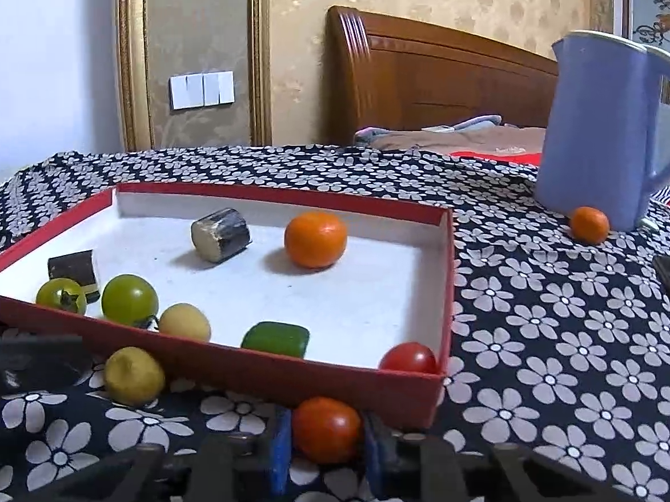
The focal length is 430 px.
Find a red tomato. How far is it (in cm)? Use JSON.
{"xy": [324, 425], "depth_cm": 13.8}
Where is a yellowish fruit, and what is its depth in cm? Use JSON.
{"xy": [133, 376], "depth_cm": 18.0}
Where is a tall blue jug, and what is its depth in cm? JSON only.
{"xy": [600, 139], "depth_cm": 38.1}
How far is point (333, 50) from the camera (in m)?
1.172
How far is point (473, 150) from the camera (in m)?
1.109
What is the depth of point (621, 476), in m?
0.141
